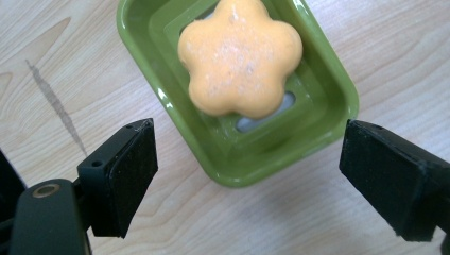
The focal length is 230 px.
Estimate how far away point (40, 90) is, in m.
0.186
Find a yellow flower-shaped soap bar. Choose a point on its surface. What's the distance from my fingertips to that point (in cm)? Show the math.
Where the fingertips would meet: pixel (245, 131), depth ~ 11.2 cm
Yellow flower-shaped soap bar: pixel (241, 48), depth ~ 11.1 cm
Forward = object depth - fingertip depth = 11.1 - 11.2 = -0.1 cm
Right of the fingertips ~ -0.2 cm
Down from the fingertips ~ -4.0 cm
Distance = sqrt(forward**2 + right**2 + down**2) = sqrt((-0.1)**2 + (-0.2)**2 + (-4.0)**2) = 4.0 cm
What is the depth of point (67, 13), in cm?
17.0
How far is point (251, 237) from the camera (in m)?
0.176
